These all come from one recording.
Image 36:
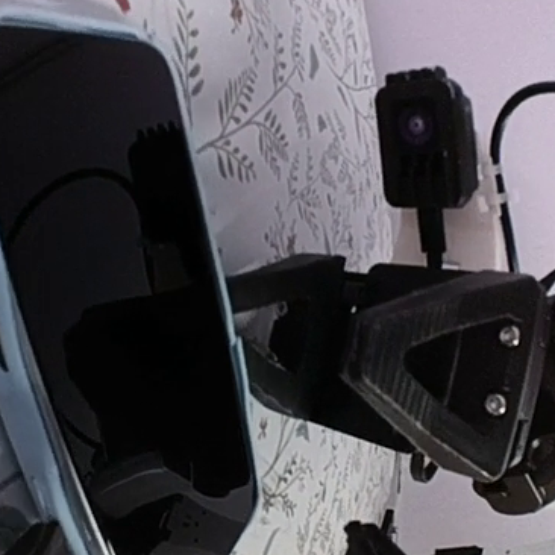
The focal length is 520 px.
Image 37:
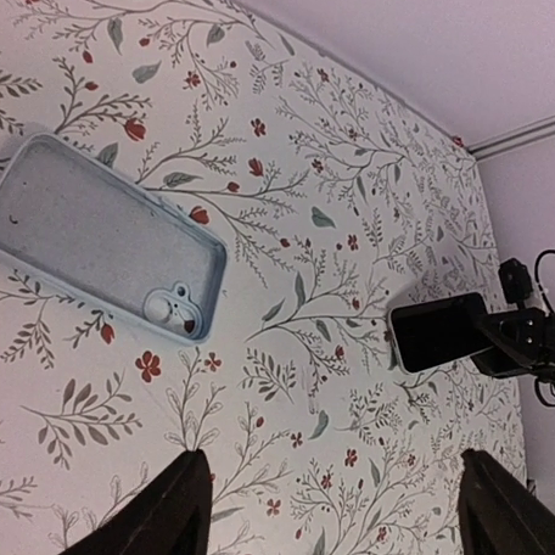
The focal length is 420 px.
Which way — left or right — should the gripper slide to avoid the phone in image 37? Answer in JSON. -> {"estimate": "left"}
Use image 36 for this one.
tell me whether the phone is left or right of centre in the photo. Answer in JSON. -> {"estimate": "left"}
